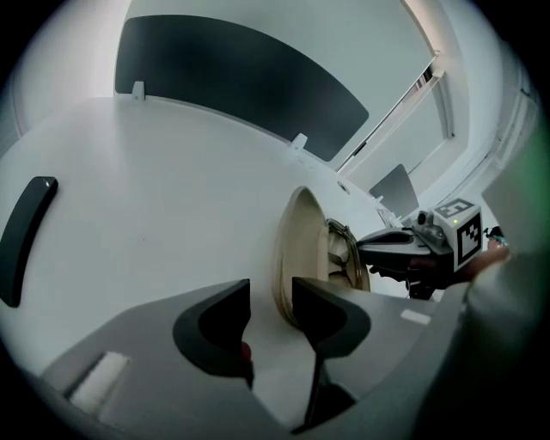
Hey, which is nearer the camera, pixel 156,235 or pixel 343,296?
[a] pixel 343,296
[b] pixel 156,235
a
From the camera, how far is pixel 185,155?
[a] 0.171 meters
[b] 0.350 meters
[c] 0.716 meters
a
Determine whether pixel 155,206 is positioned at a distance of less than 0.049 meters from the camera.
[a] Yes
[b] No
b
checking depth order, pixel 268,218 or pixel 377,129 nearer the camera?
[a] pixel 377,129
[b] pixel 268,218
b
